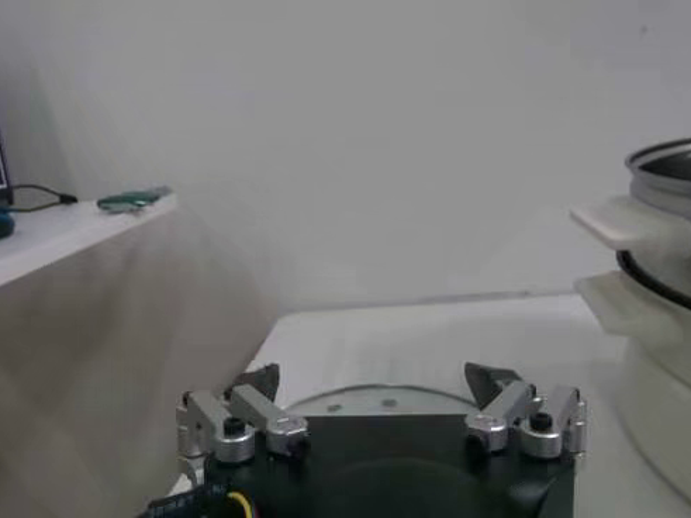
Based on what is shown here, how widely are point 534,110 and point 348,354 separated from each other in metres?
0.377

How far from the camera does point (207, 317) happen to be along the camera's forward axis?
0.741 meters

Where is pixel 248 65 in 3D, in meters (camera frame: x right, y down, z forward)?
(-0.128, -0.255, 0.611)

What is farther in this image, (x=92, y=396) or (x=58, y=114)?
(x=92, y=396)

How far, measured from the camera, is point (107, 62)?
2.104 feet

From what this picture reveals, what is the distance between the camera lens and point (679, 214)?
0.263 meters

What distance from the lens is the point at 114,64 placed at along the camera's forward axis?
2.101 ft

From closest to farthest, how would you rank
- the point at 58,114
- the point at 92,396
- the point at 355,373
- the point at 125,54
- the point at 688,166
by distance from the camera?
the point at 688,166 < the point at 355,373 < the point at 125,54 < the point at 58,114 < the point at 92,396

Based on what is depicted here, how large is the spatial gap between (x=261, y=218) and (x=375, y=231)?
6.58 inches

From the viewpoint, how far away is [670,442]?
30.6 cm

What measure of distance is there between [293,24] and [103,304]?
1.747 ft

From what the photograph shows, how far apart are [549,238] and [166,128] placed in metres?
0.552

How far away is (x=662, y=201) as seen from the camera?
0.276m

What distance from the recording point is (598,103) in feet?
1.823

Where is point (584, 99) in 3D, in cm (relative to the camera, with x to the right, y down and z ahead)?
(29.1, -19.4, 55.7)

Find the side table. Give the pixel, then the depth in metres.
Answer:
(23,252), 0.358 metres

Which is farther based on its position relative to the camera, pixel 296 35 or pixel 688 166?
pixel 296 35

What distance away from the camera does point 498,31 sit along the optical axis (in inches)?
21.62
